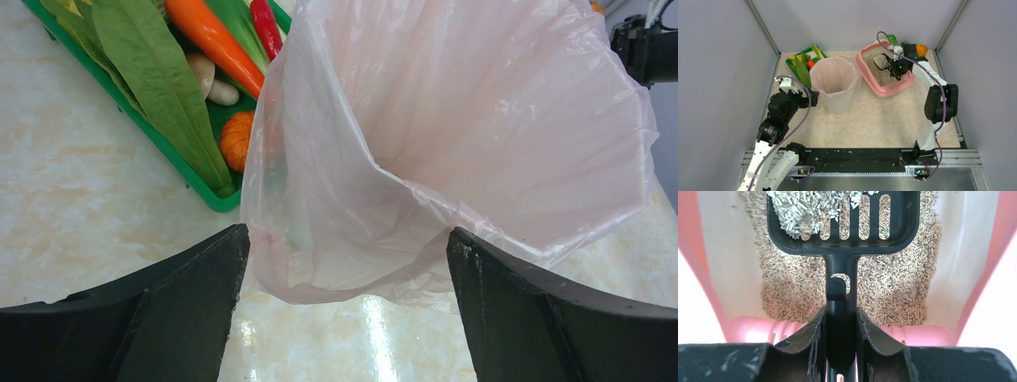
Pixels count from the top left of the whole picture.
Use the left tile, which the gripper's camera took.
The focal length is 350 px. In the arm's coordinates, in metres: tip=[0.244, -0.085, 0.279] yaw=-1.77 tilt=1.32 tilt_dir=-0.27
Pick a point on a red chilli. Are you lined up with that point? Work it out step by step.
Red chilli: at (266, 27)
Spot straight below the gripper: (304, 276)
Gap right in the picture ≈ -0.049 m
Gap up in the picture ≈ 0.309 m
Picture right, in the arm's axes = (cos(yaw), sin(yaw)) = (cos(-1.77), sin(-1.77)) = (-0.198, -0.980)
Picture up, in the arm's axes = (-sin(yaw), cos(yaw)) = (0.980, -0.198)
Move = gap right × picture right + gap up × picture up = -0.049 × (-0.198, -0.980) + 0.309 × (0.980, -0.198) = (0.313, -0.013) m
Goal = tip + move = (0.244, -0.085) + (0.313, -0.013) = (0.557, -0.098) m
Length of the move = √(0.313² + (-0.013)²) = 0.313 m
Lined up (within 0.02 m)? 0.313 ≥ 0.02, so no
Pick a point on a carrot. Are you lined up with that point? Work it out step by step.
Carrot: at (212, 41)
Spot straight below the gripper: (304, 276)
Gap right in the picture ≈ -0.104 m
Gap up in the picture ≈ 0.264 m
Picture right, in the arm's axes = (cos(yaw), sin(yaw)) = (cos(-1.77), sin(-1.77)) = (-0.198, -0.980)
Picture up, in the arm's axes = (-sin(yaw), cos(yaw)) = (0.980, -0.198)
Move = gap right × picture right + gap up × picture up = -0.104 × (-0.198, -0.980) + 0.264 × (0.980, -0.198) = (0.279, 0.050) m
Goal = tip + move = (0.244, -0.085) + (0.279, 0.050) = (0.523, -0.035) m
Length of the move = √(0.279² + 0.050²) = 0.283 m
Lined up (within 0.02 m)? 0.283 ≥ 0.02, so no
